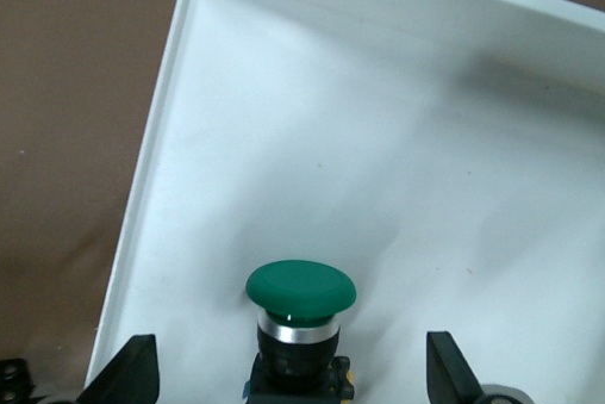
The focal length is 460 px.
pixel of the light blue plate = not in frame
can see the green button = yes
